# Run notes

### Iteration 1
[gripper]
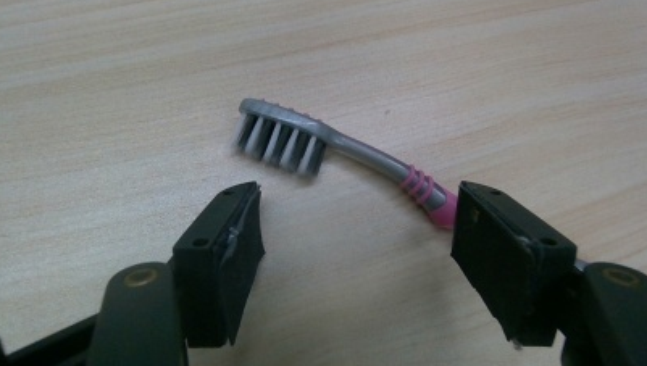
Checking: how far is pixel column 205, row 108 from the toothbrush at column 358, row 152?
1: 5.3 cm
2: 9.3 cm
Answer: 1
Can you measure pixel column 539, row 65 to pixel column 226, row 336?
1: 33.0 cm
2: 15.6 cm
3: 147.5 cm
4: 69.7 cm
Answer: 2
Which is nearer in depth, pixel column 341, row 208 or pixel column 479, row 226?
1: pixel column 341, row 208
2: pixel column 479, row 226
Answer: 2
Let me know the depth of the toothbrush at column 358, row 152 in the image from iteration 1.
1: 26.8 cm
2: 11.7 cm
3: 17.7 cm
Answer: 2

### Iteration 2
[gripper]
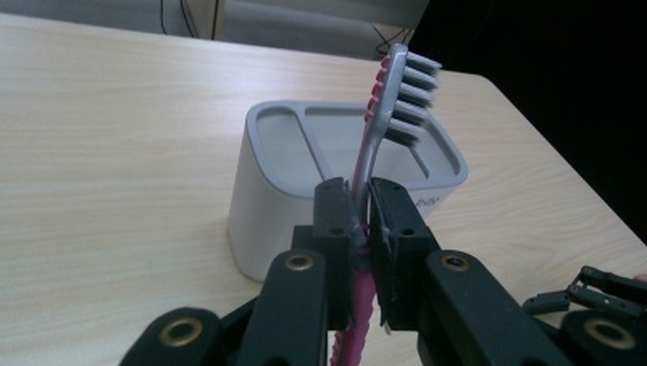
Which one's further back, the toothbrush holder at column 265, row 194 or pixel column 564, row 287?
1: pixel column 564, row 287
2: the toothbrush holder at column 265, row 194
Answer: 1
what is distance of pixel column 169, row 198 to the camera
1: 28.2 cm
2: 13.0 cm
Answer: 1
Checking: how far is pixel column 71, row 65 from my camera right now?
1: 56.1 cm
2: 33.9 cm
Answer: 2
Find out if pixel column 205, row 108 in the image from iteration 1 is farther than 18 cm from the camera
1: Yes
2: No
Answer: 2
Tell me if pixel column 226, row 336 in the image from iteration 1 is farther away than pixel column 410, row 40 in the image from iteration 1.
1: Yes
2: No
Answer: 2
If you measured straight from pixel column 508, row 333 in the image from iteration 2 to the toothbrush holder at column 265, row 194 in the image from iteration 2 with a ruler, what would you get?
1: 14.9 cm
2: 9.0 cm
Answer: 1
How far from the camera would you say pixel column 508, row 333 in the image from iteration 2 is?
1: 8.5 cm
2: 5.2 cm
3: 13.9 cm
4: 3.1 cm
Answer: 2
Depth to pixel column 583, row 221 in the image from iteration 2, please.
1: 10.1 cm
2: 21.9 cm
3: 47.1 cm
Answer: 3
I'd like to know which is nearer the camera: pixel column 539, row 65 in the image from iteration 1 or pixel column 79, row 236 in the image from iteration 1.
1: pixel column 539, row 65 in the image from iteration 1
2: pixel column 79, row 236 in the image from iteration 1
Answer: 2
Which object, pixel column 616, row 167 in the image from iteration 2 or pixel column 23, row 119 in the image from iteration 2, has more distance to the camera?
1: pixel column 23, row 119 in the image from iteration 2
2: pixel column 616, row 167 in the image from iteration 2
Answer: 2
